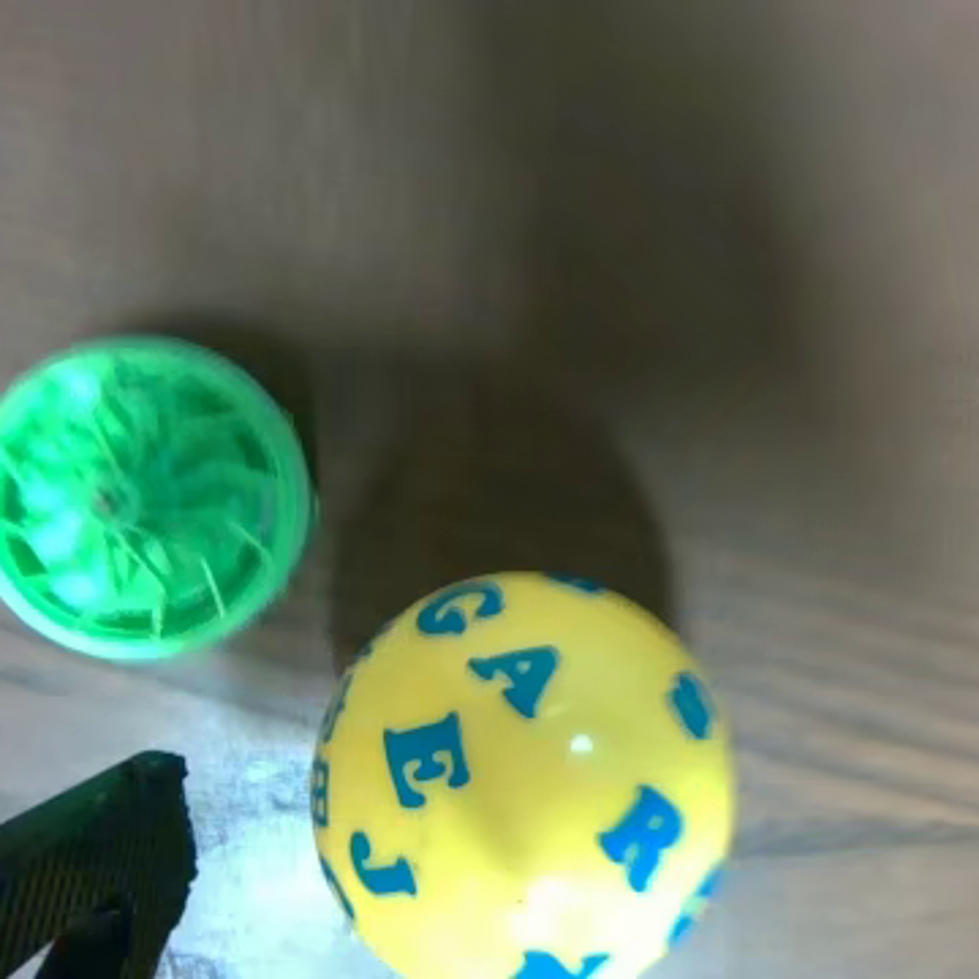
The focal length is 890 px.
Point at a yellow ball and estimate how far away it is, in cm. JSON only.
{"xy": [523, 800], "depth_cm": 11.2}
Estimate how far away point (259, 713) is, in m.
0.17
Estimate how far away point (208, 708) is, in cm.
16.5
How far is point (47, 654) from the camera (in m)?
0.16
